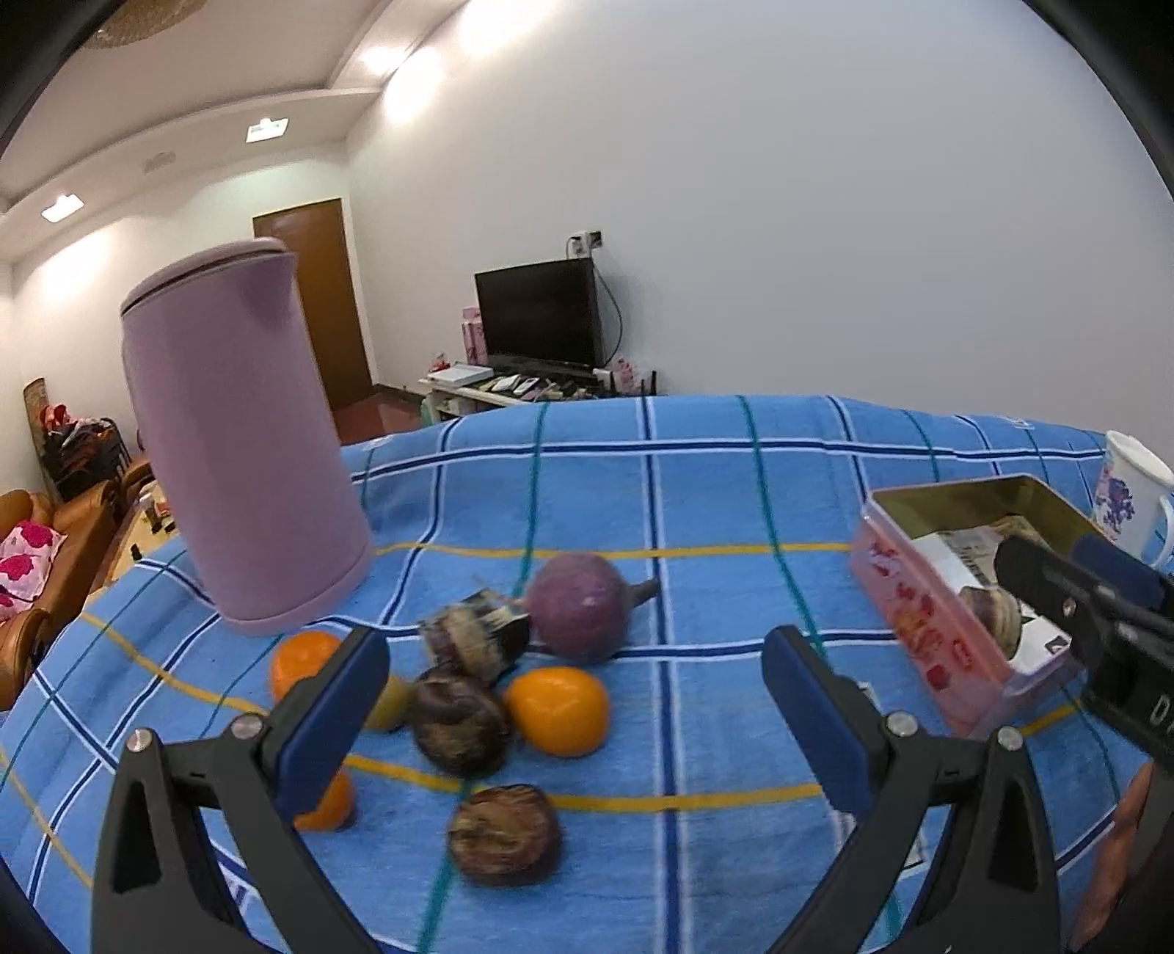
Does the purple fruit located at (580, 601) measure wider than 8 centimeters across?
No
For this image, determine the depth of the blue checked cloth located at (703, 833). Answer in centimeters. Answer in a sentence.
The blue checked cloth located at (703, 833) has a depth from the camera of 12.1 centimeters.
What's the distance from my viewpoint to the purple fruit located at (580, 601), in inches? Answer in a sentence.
The range from the camera to the purple fruit located at (580, 601) is 7.2 inches.
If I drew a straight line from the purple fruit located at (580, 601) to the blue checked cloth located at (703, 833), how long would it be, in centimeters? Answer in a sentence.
In the real scene, the purple fruit located at (580, 601) and the blue checked cloth located at (703, 833) are separated by 10.6 centimeters, point to point.
